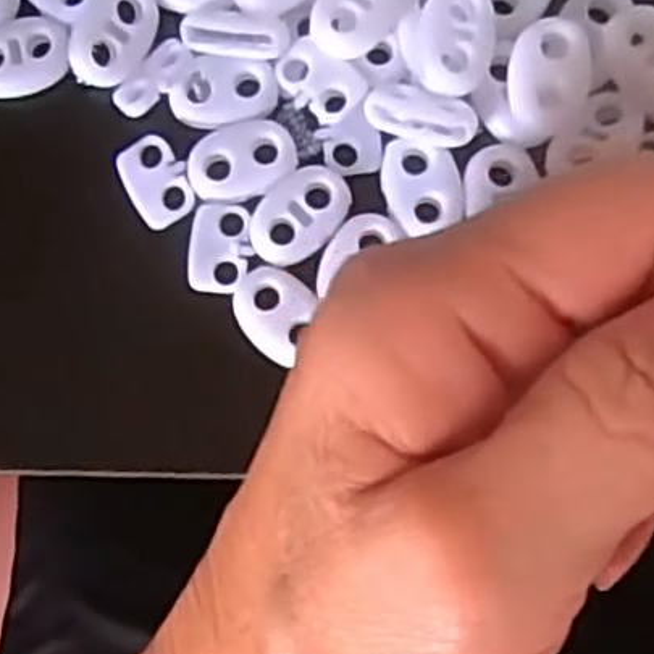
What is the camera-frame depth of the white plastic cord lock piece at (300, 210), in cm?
21.3
